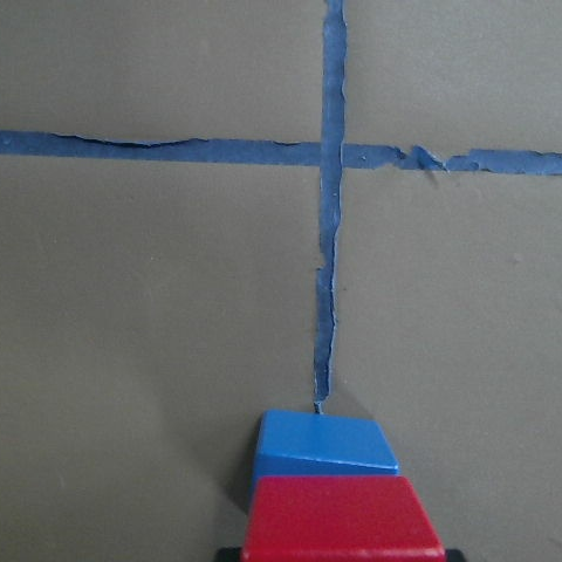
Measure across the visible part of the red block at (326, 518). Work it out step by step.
True size ≈ 4.9 cm
Edge pixels: (249, 518), (427, 518)
Size in the image = 427 - 249 = 178 px
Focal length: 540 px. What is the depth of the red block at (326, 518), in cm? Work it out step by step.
Depth = focal length * true size / size in the image = 540 * 4.9 / 178 = 14.9 cm
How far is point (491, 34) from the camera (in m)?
0.231
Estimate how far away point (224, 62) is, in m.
0.228
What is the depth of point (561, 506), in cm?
24.4
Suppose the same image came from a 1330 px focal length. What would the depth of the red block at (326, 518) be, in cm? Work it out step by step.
Depth = focal length * true size / size in the image = 1330 * 4.9 / 178 = 36.6 cm
